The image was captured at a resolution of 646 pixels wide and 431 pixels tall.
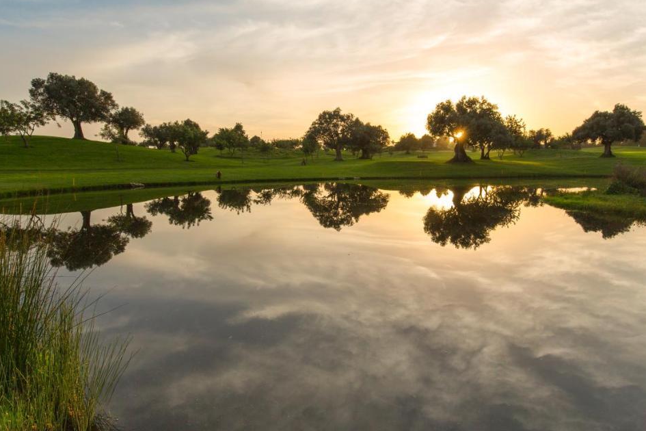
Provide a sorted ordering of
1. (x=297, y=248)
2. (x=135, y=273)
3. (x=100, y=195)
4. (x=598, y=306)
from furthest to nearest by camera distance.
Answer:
(x=100, y=195), (x=297, y=248), (x=135, y=273), (x=598, y=306)

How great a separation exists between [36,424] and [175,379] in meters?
2.52

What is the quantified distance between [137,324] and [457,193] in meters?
37.7

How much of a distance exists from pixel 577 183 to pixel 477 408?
171 feet

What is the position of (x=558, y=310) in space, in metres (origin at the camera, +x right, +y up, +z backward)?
(6.69, -2.69, -11.18)

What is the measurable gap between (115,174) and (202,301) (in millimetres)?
50498

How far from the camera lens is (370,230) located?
927 inches

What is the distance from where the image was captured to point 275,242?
2076 centimetres

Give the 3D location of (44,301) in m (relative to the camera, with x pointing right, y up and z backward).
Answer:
(-4.51, -1.40, -6.94)

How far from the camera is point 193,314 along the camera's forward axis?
11.7 m

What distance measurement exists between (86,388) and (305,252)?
37.5 ft

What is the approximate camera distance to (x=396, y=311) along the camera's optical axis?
11.4 m

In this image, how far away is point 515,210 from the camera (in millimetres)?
29840

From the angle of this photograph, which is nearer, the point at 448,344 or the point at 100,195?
the point at 448,344

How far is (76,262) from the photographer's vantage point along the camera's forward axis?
17.5 m

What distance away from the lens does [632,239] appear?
19.2 meters

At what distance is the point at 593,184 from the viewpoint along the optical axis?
153ft

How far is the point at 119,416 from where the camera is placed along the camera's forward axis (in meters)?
7.24

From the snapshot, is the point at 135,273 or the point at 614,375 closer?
the point at 614,375

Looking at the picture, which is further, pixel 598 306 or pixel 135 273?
pixel 135 273

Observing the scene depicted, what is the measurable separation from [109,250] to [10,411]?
47.4 feet

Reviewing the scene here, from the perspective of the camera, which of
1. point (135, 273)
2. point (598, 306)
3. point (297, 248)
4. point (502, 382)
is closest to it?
point (502, 382)

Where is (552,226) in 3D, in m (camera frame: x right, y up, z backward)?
(13.64, -0.65, -23.49)
